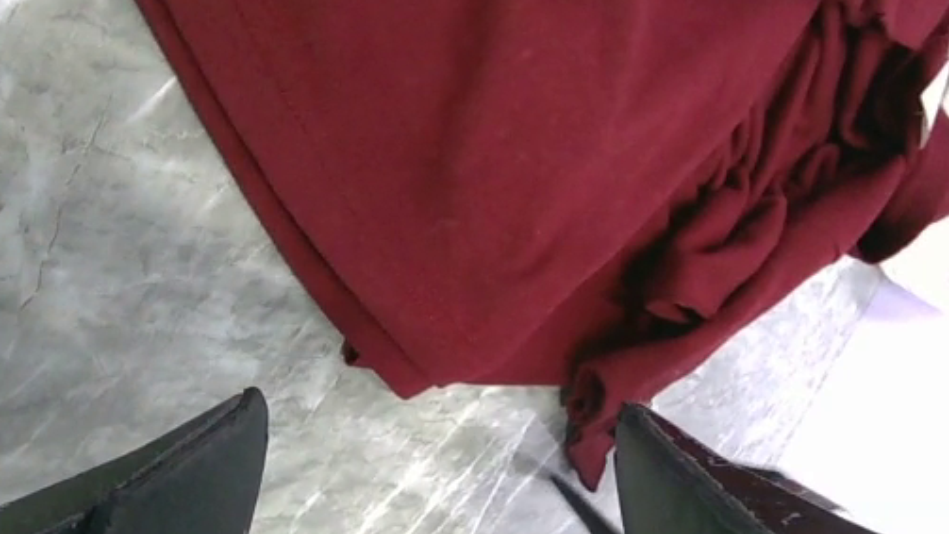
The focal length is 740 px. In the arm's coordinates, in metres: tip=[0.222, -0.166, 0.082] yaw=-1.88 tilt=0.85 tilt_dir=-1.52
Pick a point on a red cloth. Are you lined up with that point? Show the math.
Red cloth: at (548, 121)
Spot straight below the gripper: (241, 282)
Gap right in the image: about 0.098 m
Gap up in the image: about 0.023 m
Image right, in the arm's axes = (cos(yaw), sin(yaw)) = (cos(-1.88), sin(-1.88)) = (-0.304, -0.953)
Image up, in the arm's axes = (-sin(yaw), cos(yaw)) = (0.953, -0.304)
Move = gap right * image right + gap up * image up = 0.098 * (-0.304, -0.953) + 0.023 * (0.953, -0.304) = (-0.008, -0.100) m
Goal = tip + move = (0.222, -0.166) + (-0.008, -0.100) = (0.214, -0.266) m
Length of the move = sqrt((-0.008)^2 + (-0.100)^2) = 0.100 m
Lined up (within 0.02 m)? 0.100 >= 0.02, so no
